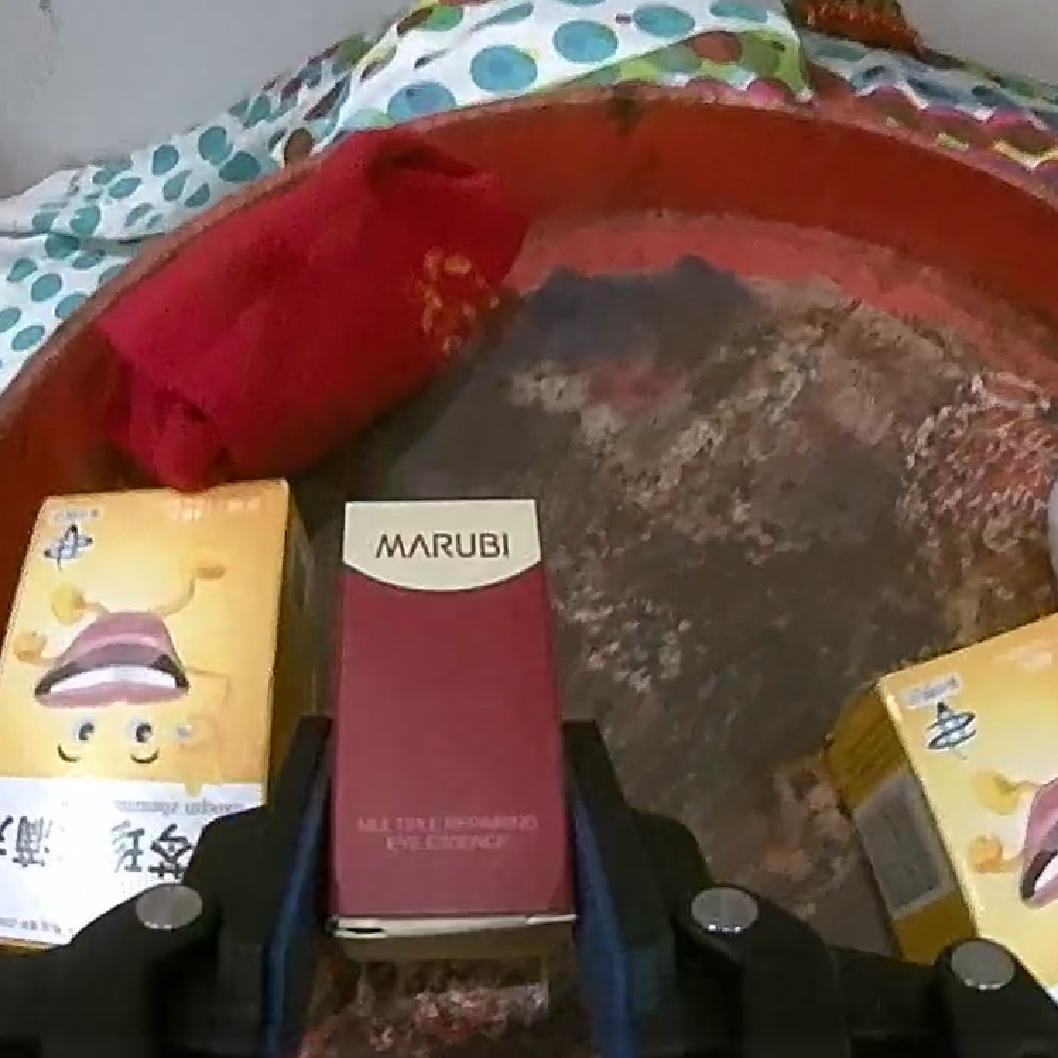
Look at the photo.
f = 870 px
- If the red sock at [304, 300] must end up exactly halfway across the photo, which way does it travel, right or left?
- Right.
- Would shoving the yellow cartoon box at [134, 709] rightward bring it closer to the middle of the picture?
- Yes.
